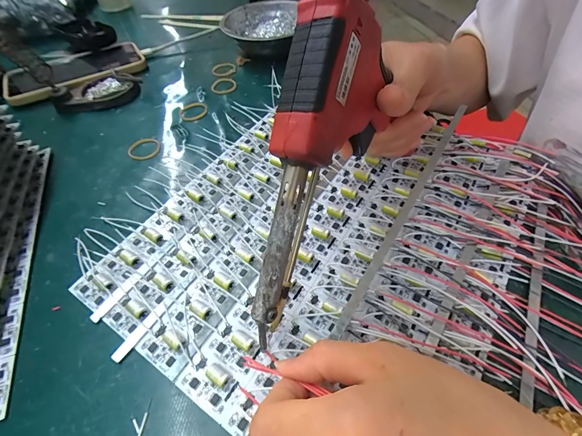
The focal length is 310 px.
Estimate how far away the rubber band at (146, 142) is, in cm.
30.6
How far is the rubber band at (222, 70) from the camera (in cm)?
39.8
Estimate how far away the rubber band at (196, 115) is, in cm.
33.9
